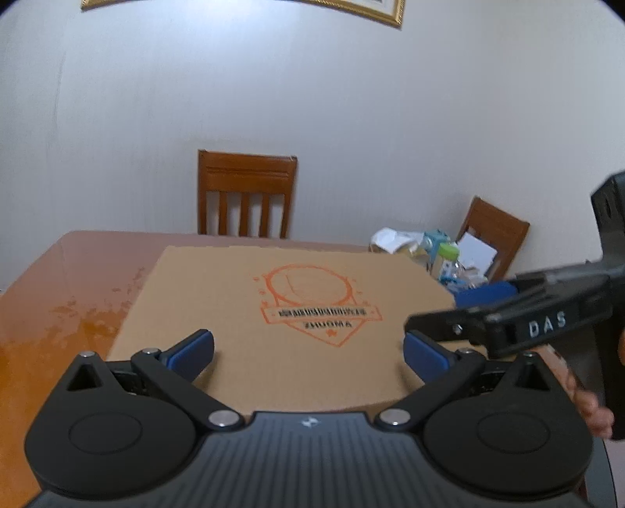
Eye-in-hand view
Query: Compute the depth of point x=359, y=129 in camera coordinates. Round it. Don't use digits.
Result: one hundred twelve centimetres
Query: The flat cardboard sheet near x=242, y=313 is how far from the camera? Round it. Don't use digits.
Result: twenty-one centimetres
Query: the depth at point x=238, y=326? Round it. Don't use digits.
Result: nineteen centimetres
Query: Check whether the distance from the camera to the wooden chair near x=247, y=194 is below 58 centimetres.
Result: no
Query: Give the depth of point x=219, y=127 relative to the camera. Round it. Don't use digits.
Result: one hundred centimetres
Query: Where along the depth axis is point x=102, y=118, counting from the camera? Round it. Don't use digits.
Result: eighty-six centimetres
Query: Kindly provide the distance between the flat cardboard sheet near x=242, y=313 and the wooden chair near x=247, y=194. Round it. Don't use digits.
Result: ninety-six centimetres
